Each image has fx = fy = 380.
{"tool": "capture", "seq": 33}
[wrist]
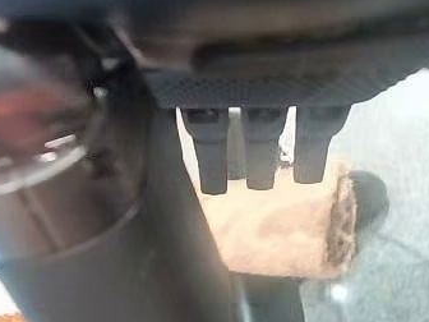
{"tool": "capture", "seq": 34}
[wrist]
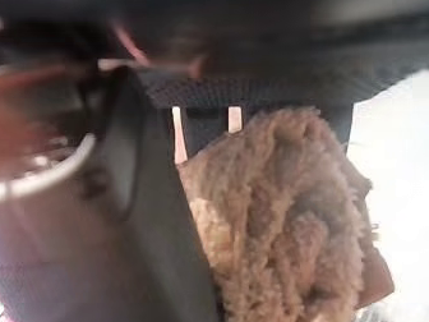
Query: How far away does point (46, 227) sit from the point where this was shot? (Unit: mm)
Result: 54 mm.
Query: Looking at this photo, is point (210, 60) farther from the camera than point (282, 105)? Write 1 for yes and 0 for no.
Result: 0
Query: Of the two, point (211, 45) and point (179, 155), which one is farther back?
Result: Point (179, 155).
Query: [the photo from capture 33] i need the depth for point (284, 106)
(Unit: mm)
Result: 79 mm.
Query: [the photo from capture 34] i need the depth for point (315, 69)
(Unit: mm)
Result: 62 mm.
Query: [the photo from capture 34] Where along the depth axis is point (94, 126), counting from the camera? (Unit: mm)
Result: 53 mm.
